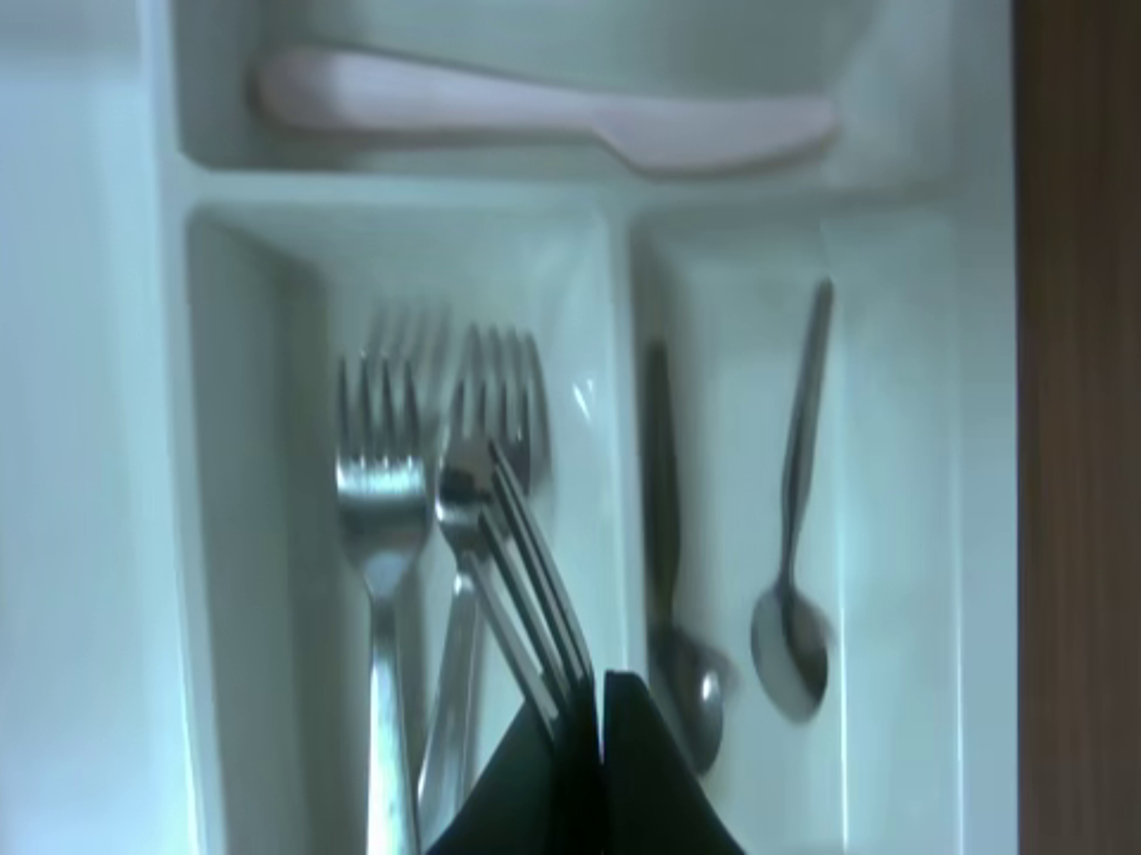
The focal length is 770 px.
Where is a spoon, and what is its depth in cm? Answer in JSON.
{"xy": [690, 663], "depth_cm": 24.9}
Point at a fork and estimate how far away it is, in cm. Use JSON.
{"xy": [379, 466], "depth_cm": 22.7}
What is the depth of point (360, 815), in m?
0.230
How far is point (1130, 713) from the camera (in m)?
0.310
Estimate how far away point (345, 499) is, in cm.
22.6
